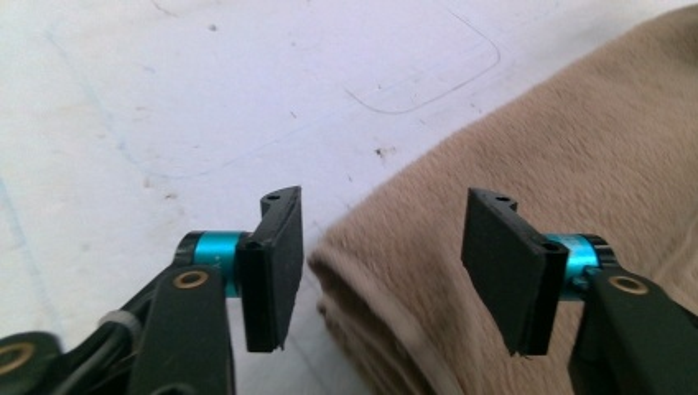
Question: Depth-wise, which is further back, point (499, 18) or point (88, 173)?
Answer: point (499, 18)

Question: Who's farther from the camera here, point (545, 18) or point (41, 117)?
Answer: point (545, 18)

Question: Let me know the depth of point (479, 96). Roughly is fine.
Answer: 253 millimeters

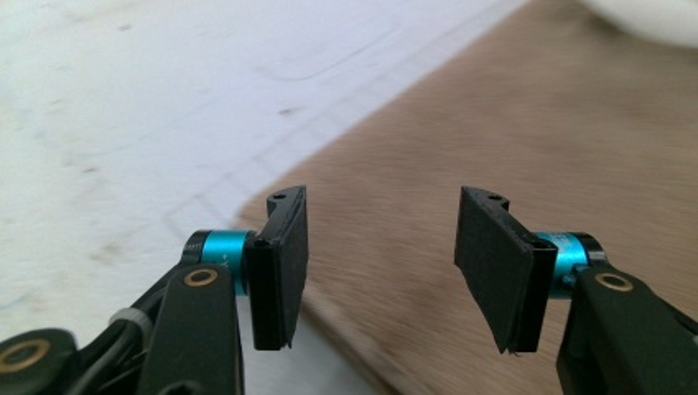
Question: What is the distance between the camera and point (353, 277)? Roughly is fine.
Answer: 169 millimeters

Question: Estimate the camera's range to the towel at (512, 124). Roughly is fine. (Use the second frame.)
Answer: 244 millimeters

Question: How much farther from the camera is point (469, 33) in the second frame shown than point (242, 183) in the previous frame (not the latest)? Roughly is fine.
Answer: 132 millimeters

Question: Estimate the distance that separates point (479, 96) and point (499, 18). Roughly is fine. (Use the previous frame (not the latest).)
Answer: 116 millimeters

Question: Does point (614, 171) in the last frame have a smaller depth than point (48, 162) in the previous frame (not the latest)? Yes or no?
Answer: no

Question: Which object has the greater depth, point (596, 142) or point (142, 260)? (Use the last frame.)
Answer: point (596, 142)

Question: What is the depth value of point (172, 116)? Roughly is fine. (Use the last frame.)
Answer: 220 millimeters

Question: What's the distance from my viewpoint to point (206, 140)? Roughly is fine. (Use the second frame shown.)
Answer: 211 millimeters

